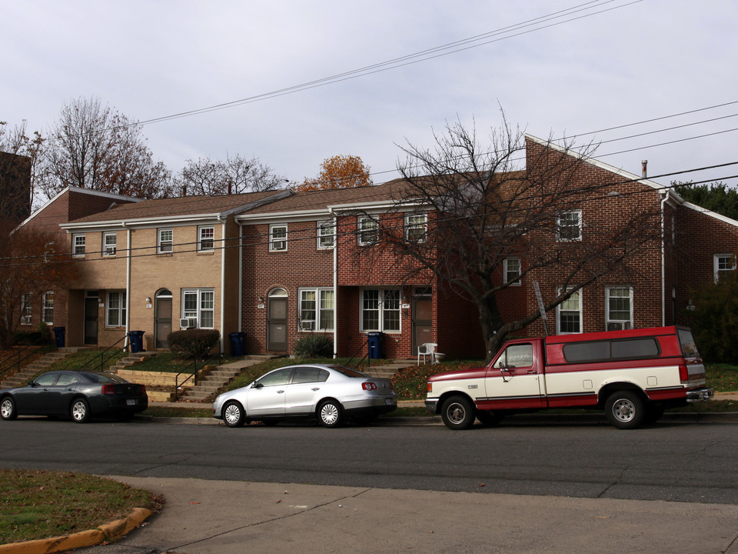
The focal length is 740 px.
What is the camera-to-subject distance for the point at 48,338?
33593 millimetres

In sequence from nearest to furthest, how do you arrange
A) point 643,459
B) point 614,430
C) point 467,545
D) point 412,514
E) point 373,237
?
point 467,545 < point 412,514 < point 643,459 < point 614,430 < point 373,237

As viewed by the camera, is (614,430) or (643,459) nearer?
(643,459)

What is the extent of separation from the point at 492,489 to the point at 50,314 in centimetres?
3029

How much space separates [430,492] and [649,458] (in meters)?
3.37

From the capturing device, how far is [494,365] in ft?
48.7

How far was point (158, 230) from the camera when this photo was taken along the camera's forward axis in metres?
30.7

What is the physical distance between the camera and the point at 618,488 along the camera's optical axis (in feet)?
28.9

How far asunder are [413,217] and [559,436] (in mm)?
11033

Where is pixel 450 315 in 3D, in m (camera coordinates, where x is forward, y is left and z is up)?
(25.86, -2.85, -1.36)

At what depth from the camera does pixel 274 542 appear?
7.24 m

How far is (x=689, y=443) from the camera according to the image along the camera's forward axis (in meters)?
11.3

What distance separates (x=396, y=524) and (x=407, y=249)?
12615 mm

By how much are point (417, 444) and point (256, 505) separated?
191 inches

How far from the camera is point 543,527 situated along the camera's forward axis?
23.9 feet

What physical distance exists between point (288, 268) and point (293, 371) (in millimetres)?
11329

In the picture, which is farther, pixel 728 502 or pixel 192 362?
pixel 192 362

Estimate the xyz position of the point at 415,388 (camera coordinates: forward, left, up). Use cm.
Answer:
(2112, -134, -318)

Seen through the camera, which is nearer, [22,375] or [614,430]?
[614,430]

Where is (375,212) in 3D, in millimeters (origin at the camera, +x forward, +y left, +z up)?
(25736, -232, 2240)

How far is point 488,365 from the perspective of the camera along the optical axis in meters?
15.0

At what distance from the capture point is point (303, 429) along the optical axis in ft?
54.9

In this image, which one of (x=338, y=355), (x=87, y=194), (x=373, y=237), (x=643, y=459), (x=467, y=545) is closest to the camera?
(x=467, y=545)
